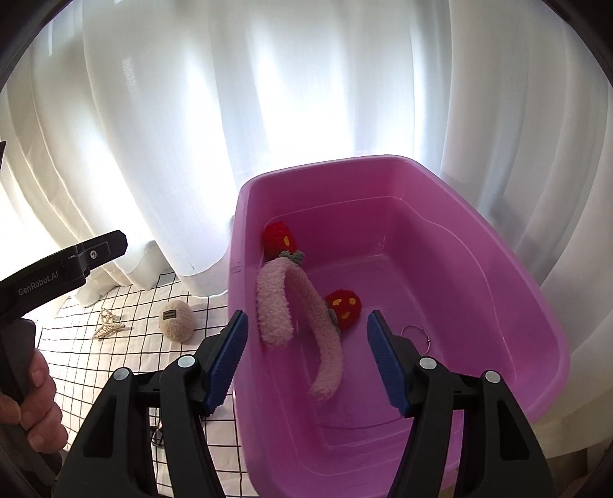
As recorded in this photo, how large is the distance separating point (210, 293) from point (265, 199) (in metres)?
0.20

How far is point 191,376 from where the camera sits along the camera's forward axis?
0.07 meters

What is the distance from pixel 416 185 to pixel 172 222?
1.120 ft

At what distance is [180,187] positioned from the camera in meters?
0.27

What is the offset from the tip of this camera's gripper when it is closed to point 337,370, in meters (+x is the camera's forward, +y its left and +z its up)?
(0.110, -0.033, -0.084)

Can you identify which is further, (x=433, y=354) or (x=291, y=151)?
(x=291, y=151)

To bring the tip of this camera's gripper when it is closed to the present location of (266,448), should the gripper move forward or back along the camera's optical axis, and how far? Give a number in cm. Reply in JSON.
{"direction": "back", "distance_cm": 3.2}

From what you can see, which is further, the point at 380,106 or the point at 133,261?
the point at 133,261

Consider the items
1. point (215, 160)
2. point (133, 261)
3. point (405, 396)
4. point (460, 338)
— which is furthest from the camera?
point (133, 261)

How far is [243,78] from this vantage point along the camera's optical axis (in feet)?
0.67

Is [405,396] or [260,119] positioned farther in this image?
[260,119]

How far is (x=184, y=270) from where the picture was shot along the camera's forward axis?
34.7 cm

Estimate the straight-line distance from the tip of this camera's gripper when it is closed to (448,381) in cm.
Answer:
8.2

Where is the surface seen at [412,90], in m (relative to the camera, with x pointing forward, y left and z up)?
(0.245, -0.149, 0.241)

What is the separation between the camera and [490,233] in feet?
0.60

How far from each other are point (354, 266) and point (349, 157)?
18.8 cm

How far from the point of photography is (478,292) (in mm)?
210

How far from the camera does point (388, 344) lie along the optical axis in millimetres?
87

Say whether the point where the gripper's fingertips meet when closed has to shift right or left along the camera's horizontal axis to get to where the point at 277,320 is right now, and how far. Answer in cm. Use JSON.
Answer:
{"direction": "left", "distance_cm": 2.4}

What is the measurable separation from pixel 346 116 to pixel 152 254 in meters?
0.46

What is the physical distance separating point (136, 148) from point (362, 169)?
1.001 ft

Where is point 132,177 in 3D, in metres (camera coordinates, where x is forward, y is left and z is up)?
(0.224, 0.220, 0.105)

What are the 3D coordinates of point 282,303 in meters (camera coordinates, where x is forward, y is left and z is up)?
(0.192, 0.020, -0.035)

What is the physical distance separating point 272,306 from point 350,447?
0.21 m

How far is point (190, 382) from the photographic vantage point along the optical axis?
0.221ft

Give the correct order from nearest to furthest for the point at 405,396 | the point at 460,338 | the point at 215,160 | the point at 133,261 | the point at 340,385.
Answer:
1. the point at 405,396
2. the point at 460,338
3. the point at 340,385
4. the point at 215,160
5. the point at 133,261

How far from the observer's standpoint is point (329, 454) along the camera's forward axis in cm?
21.6
